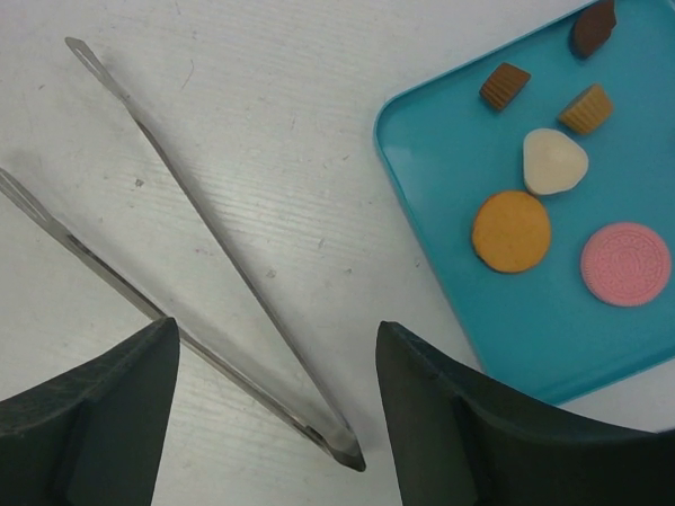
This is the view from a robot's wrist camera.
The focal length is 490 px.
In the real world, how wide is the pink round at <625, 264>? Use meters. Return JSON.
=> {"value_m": 0.047}
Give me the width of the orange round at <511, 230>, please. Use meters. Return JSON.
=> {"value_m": 0.041}
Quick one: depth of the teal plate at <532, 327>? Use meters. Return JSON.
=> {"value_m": 0.264}
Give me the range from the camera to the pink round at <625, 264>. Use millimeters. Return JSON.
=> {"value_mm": 255}
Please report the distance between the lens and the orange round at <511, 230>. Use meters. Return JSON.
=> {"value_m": 0.258}
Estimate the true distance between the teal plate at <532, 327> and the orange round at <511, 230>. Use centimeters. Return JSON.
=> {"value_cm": 5.4}
